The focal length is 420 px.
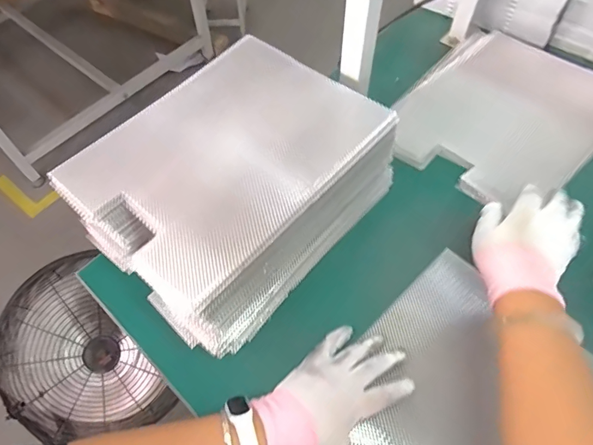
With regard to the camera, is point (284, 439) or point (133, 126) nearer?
point (284, 439)

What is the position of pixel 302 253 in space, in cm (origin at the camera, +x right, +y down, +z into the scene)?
(0.6, 3.9, 52.1)

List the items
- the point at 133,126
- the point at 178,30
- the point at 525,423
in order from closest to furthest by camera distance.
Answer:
the point at 525,423 < the point at 133,126 < the point at 178,30

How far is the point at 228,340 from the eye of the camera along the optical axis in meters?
0.481

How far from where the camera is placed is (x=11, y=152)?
55.02 inches

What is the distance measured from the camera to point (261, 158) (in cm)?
51.0

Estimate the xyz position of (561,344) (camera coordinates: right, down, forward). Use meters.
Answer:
(0.220, 0.102, 0.367)

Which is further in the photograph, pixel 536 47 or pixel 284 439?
pixel 536 47

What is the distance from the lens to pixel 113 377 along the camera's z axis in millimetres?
932

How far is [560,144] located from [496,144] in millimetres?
90

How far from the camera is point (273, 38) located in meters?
2.689

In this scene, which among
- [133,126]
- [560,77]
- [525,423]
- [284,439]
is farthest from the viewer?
[560,77]

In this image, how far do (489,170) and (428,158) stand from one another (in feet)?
0.279

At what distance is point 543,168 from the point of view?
62.7 centimetres

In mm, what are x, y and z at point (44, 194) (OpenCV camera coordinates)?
(-1000, -111, 1606)

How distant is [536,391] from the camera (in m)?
0.347

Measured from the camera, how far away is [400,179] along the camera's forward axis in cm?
63.3

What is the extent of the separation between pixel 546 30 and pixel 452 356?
1.913ft

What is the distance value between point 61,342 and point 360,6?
89.7 cm

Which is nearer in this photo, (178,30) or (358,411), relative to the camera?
(358,411)

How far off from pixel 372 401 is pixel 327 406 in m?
0.050

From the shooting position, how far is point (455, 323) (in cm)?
52.2

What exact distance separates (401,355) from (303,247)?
167mm
